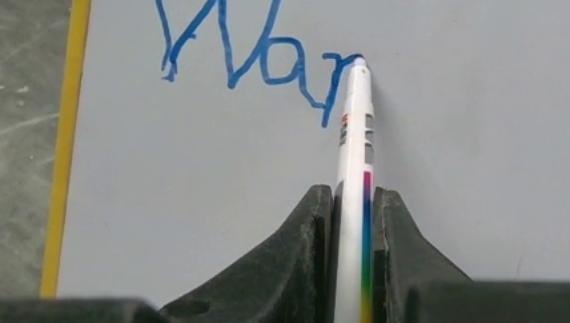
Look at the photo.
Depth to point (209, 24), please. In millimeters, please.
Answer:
211 millimeters
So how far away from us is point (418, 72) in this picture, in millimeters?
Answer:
209 millimeters
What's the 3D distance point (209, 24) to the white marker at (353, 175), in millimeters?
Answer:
93 millimeters
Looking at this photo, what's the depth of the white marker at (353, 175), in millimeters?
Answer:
148 millimeters
